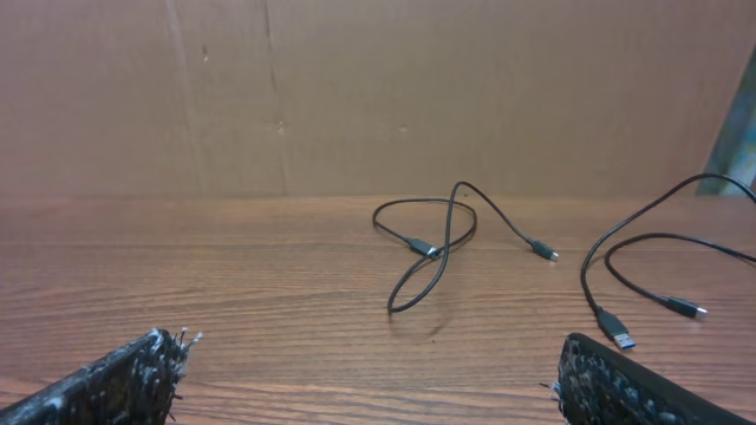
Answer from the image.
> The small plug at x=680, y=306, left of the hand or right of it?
Right
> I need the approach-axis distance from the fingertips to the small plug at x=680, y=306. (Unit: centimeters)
22.7 cm
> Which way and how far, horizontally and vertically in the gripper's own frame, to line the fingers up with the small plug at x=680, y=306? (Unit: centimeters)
Right by 29.6 cm, down by 16.6 cm
